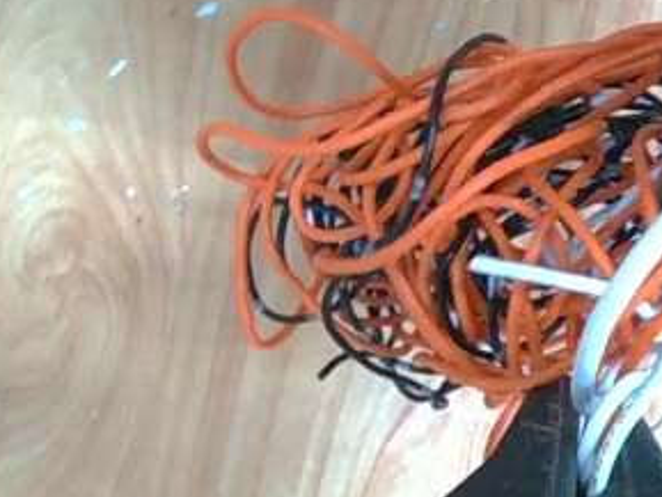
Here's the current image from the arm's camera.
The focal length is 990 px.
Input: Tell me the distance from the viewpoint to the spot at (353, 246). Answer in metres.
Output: 0.164
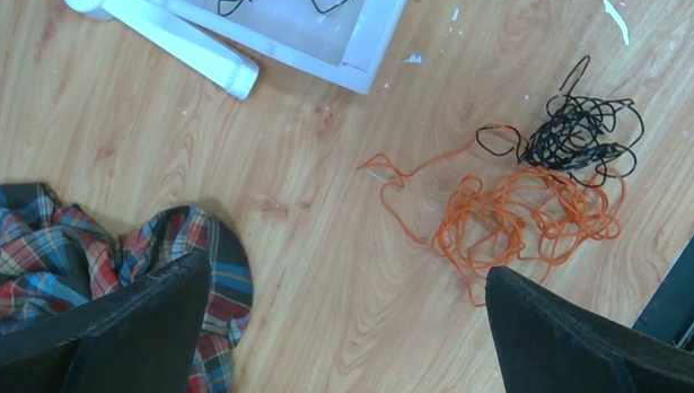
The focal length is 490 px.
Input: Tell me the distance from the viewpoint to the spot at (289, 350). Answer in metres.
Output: 0.426
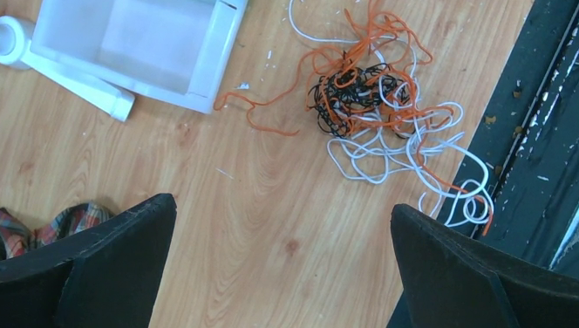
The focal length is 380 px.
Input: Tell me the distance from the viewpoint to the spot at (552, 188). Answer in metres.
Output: 0.331
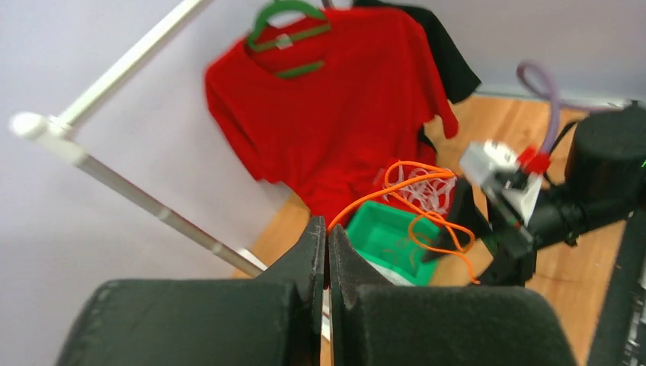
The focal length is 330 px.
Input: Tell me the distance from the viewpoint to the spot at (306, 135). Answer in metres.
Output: 0.746
